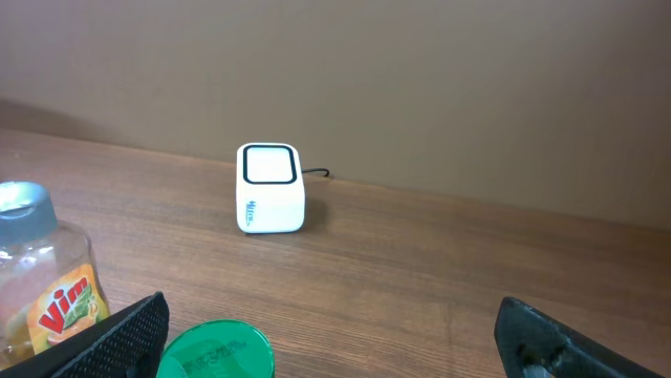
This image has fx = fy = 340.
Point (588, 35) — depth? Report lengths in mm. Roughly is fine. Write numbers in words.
four hundred seventy-nine millimetres
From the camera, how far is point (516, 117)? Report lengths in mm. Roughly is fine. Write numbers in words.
five hundred forty-two millimetres
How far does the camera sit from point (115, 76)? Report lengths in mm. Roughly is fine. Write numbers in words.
six hundred thirty-nine millimetres
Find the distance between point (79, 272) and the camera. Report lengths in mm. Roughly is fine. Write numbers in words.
two hundred twelve millimetres
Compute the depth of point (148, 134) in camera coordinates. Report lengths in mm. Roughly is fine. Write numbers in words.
six hundred eighty-one millimetres
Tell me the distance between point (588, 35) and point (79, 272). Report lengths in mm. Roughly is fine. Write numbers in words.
six hundred forty-seven millimetres
